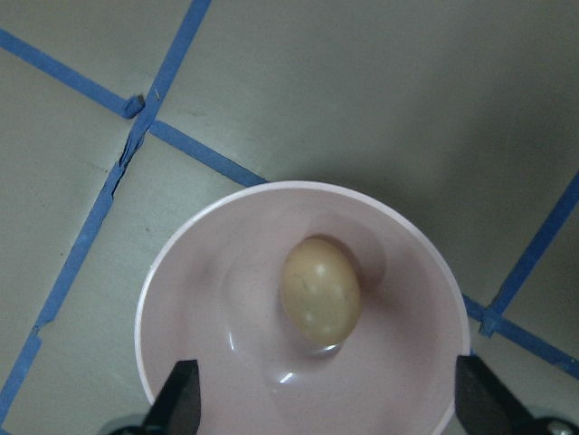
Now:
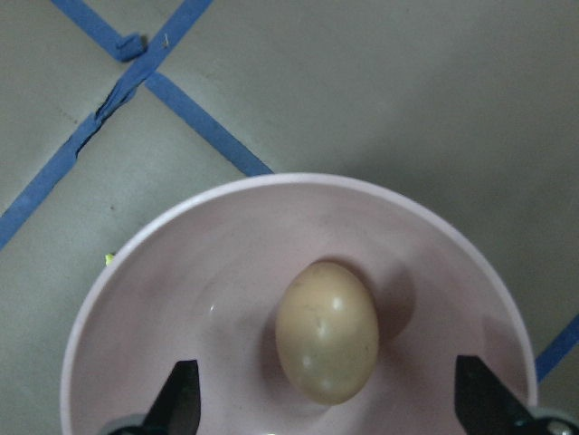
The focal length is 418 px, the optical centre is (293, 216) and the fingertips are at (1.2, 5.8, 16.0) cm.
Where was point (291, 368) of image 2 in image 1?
[298, 323]
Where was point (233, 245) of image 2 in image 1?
[239, 239]
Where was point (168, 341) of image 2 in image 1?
[208, 319]
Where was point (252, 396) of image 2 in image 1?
[280, 349]
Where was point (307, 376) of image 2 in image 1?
[312, 326]
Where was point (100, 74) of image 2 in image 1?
[116, 132]
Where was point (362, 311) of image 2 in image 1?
[341, 271]
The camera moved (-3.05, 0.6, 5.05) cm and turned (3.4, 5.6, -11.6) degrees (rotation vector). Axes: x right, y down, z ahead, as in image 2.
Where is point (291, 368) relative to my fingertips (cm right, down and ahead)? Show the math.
Match in image 1: (298, 323)
Lens distortion: small
Without the rotation = (298, 323) rotated by (-3.4, -5.6, 11.6) degrees = (232, 345)
Disparity in x = 232 - 291 = -59 px
Pixels from centre = 232 - 293 = -61 px
Depth = (focal length × move right - pixels from centre × move ahead) / disparity = (418 × (-3.05) - (-61) × 5.05) / (-59) = (-1274.9 - (-308.05)) / (-59) = -966.85 / (-59) = 16.4 cm
Right of the camera = (x - centre x) × depth / focal length = (291 - 293) × 16.4 / 418 = -0.1 cm
Down from the camera = (y - centre y) × depth / focal length = (368 - 216) × 16.4 / 418 = 6.0 cm
From the fingertips = (right, down, depth) - fingertips = (-0.1, 6.0, 16.4) - (1.2, 5.8, 16.0) = (-1.3, 0.2, 0.4) cm
Would closing now pinch that exact spot? yes
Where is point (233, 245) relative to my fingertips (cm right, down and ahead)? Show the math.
Match in image 1: (239, 239)
Lens distortion: small
Without the rotation = (239, 239) rotated by (-3.4, -5.6, 11.6) degrees = (191, 249)
Disparity in x = 191 - 233 = -42 px
Pixels from centre = 191 - 293 = -102 px
Depth = (focal length × move right - pixels from centre × move ahead) / disparity = (418 × (-3.05) - (-102) × 5.05) / (-42) = (-1274.9 - (-515.1)) / (-42) = -759.8 / (-42) = 18.1 cm
Right of the camera = (x - centre x) × depth / focal length = (233 - 293) × 18.1 / 418 = -2.6 cm
Down from the camera = (y - centre y) × depth / focal length = (245 - 216) × 18.1 / 418 = 1.3 cm
From the fingertips = (right, down, depth) - fingertips = (-2.6, 1.3, 18.1) - (1.2, 5.8, 16.0) = (-3.8, -4.5, 2.1) cm
Would closing now pinch that exact spot? no
